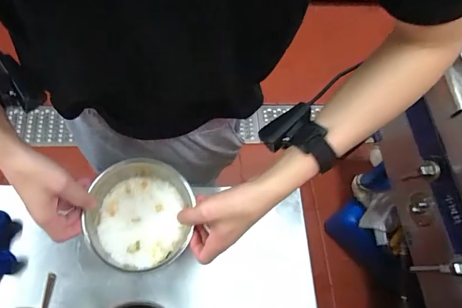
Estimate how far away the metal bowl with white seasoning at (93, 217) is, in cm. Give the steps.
Opposite edges: (81, 226), (193, 226)
Physical size ≈ 16.3 cm
Size in the image = 193 − 81 = 112 px
Focal length ≈ 350 px
Depth = focal length × physical size / size in the image = 350 × 16.3 / 112 = 50.9 cm
